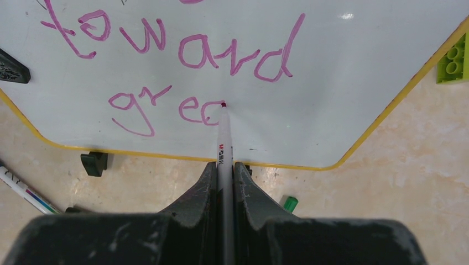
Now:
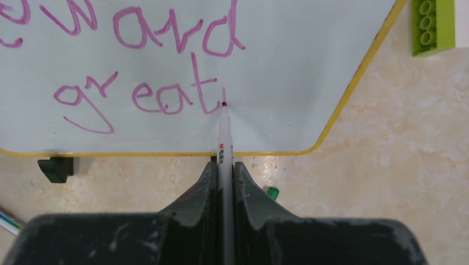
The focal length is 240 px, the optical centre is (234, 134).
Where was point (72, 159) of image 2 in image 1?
[107, 154]
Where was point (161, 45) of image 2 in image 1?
[217, 67]
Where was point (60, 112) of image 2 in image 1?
[110, 115]
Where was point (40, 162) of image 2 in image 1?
[82, 156]
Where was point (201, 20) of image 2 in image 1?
[258, 50]
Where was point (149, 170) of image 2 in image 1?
[177, 171]
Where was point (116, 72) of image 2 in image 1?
[171, 85]
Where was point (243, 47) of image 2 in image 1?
[291, 76]
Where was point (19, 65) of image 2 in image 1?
[86, 74]
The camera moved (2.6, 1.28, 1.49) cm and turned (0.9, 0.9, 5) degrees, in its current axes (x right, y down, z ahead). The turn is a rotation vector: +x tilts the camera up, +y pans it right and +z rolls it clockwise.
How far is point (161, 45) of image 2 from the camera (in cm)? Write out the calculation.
Same point in image 1: (217, 67)
Lens distortion: small
Without the rotation = (217, 67) rotated by (-0.9, -0.9, -5) degrees = (208, 73)
Shift in x = 208 - 161 = 47 px
Pixels from centre = 208 - 234 = -26 px
Depth = (focal length * move right - pixels from centre * move ahead) / shift = (240 * 2.6 - (-26) * 1.49) / 47 = (624 - (-38.74)) / 47 = 662.74 / 47 = 14.1 cm
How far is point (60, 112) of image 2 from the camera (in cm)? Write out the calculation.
Same point in image 1: (110, 115)
Lens distortion: small
Without the rotation = (110, 115) rotated by (-0.9, -0.9, -5) degrees = (104, 130)
Shift in x = 104 - 60 = 44 px
Pixels from centre = 104 - 234 = -130 px
Depth = (focal length * move right - pixels from centre * move ahead) / shift = (240 * 2.6 - (-130) * 1.49) / 44 = (624 - (-193.7)) / 44 = 817.7 / 44 = 18.6 cm
